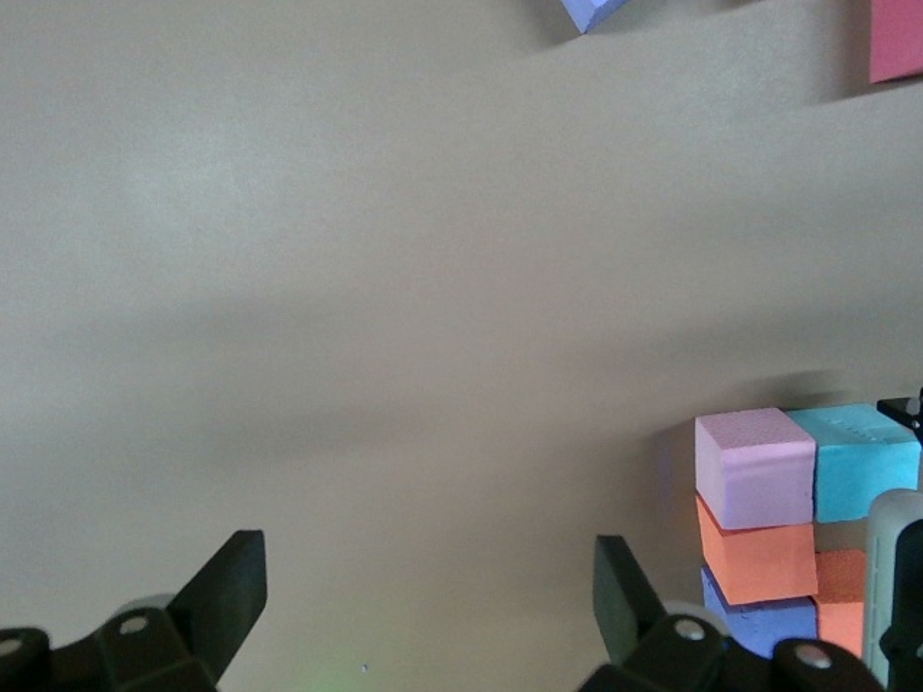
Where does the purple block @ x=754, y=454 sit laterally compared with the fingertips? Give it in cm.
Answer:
Maybe 20.3 centimetres right.
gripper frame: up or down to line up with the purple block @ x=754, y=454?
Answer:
Move the gripper down.
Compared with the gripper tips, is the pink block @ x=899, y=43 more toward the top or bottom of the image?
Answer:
The pink block @ x=899, y=43 is closer to the top edge than the gripper tips.
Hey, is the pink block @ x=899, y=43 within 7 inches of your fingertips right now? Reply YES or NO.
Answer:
NO
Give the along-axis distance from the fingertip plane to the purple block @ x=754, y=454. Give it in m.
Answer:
Approximately 0.206 metres.
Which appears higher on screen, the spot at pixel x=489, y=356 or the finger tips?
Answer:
In the camera image, the spot at pixel x=489, y=356 appears higher than the finger tips.
